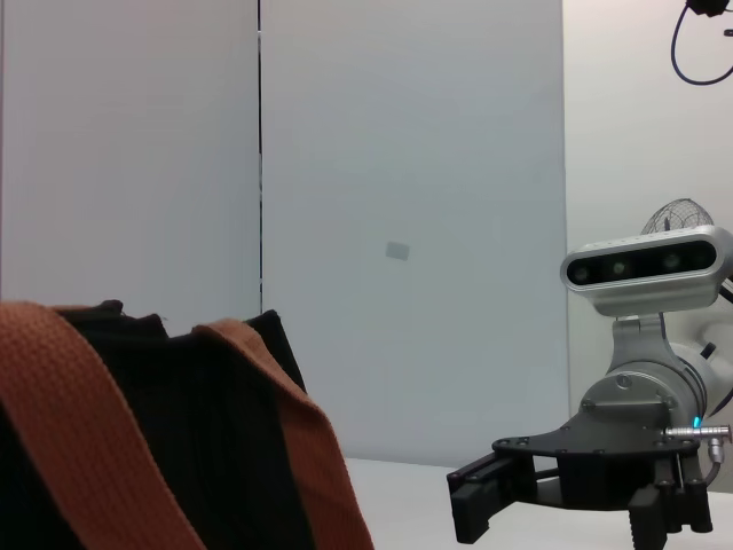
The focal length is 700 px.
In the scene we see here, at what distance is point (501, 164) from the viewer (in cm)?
82.2

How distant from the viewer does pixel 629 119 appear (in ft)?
6.863

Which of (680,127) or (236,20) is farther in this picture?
(680,127)

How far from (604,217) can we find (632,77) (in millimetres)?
418

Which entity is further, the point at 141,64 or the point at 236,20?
the point at 236,20

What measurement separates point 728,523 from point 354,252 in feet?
1.615

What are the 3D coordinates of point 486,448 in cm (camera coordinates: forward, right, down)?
(82.2, 14.9, 20.0)

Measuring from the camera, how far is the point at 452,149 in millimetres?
841

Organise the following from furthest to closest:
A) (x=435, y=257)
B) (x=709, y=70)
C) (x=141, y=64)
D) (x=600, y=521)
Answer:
(x=709, y=70), (x=435, y=257), (x=141, y=64), (x=600, y=521)

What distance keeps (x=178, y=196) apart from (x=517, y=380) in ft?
1.444

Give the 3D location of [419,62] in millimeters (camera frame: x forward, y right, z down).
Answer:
(855, 74, -263)

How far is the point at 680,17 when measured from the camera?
200.9 cm

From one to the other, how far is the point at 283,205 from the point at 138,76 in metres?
0.256

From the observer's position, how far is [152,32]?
2.466 feet

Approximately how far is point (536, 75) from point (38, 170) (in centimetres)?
54.1

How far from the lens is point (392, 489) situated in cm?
75.3

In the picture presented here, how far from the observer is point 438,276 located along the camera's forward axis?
33.31 inches

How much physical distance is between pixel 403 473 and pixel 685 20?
179.1 cm

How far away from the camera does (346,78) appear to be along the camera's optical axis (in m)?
0.888

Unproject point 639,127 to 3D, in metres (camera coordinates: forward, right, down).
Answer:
(2.084, 0.831, -0.445)

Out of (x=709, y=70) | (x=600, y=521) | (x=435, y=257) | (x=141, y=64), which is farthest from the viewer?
(x=709, y=70)

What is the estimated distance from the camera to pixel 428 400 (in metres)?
0.849

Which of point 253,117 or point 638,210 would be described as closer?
point 253,117
